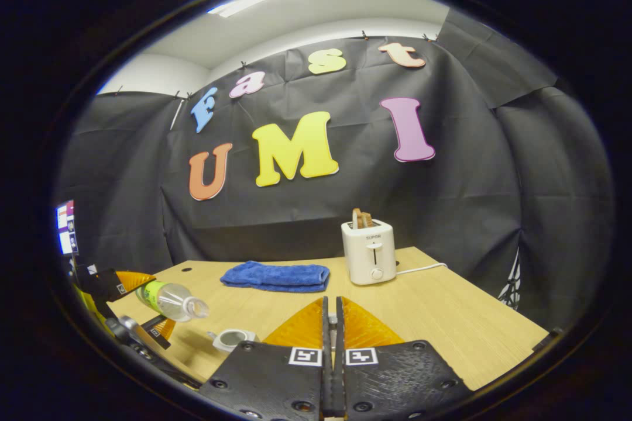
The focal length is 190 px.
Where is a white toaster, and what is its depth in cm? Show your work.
Position in the image: (367, 241)
Endpoints: (345, 254), (394, 249)
Apparent size = √((394 - 345)² + (254 - 249)²) = 49 px
Real size ≈ 12.2 cm
Depth = focal length · real size / apparent size = 190 · 12.2 / 49 = 47.3 cm
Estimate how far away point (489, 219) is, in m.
0.543
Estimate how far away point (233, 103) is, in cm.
76.5
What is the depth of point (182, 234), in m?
0.778
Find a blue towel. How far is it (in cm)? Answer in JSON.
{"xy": [302, 278], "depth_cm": 45.8}
